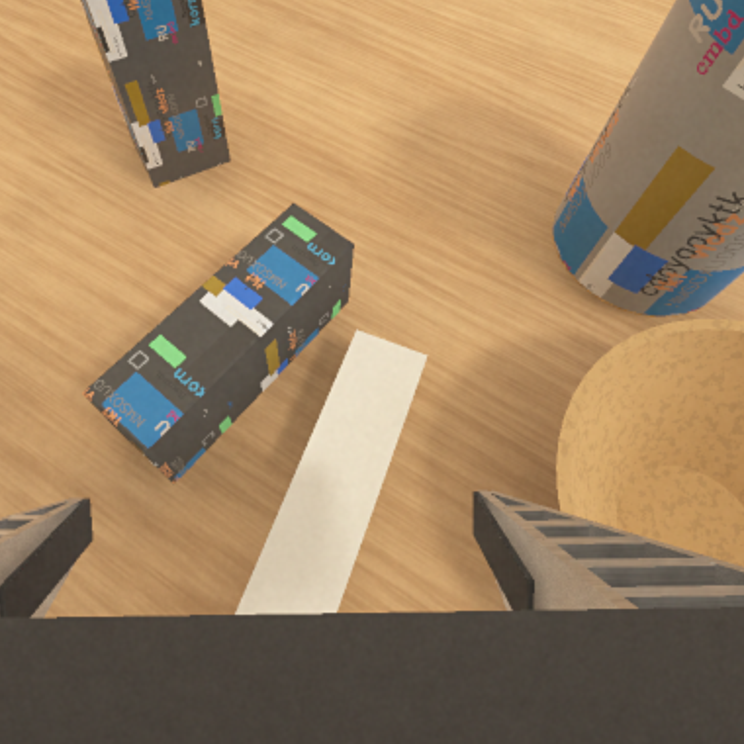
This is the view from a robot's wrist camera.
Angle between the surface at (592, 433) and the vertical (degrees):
35
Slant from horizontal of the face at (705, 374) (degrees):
55
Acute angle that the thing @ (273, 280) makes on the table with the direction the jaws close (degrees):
49
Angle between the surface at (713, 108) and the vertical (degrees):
0
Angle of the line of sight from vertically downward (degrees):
24
